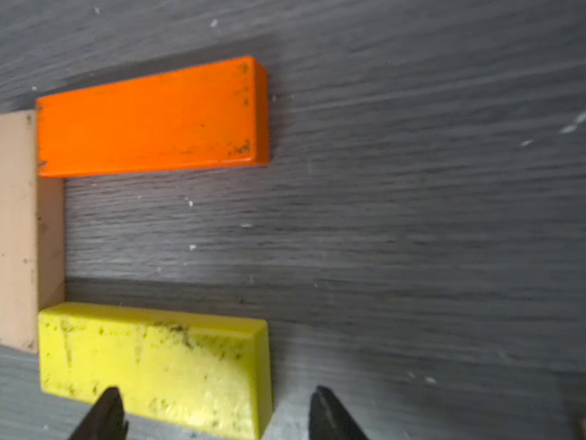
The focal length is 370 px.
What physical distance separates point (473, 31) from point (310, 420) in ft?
0.33

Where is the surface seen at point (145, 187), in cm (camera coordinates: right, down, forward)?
(-5.6, -1.1, 13.1)

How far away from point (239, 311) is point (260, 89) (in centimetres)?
6.7

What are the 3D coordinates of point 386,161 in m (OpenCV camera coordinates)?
(0.025, -0.016, 0.108)

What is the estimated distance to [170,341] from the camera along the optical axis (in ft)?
0.38

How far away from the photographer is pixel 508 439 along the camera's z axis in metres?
0.11

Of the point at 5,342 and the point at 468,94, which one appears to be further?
the point at 5,342

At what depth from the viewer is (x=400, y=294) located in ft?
0.36

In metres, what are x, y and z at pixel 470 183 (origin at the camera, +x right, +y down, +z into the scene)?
(0.044, -0.009, 0.104)

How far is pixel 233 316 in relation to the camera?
0.12 meters

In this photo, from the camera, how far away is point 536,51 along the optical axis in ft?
0.32

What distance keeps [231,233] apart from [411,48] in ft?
0.24

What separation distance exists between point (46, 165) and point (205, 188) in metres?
0.06

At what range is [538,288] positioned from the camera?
0.10 meters

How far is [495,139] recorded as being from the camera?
102 mm

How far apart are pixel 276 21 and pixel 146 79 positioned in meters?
0.04

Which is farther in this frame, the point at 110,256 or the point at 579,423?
the point at 110,256

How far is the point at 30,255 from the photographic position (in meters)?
0.13

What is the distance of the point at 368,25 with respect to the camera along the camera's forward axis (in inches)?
4.18
